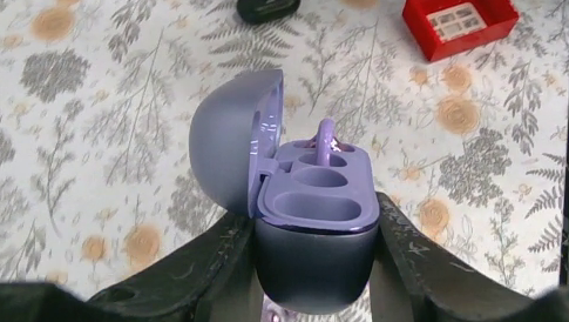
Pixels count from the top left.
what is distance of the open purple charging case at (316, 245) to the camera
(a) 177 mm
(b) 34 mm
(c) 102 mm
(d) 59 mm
(c)
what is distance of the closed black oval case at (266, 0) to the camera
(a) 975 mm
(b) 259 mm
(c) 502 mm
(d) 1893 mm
(c)
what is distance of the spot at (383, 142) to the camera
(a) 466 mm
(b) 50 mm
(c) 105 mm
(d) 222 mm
(a)
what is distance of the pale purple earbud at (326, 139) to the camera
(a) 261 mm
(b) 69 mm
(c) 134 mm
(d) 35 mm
(c)
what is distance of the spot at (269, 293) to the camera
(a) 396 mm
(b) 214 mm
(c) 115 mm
(c)
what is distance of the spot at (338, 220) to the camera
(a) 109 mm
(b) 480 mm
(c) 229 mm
(a)
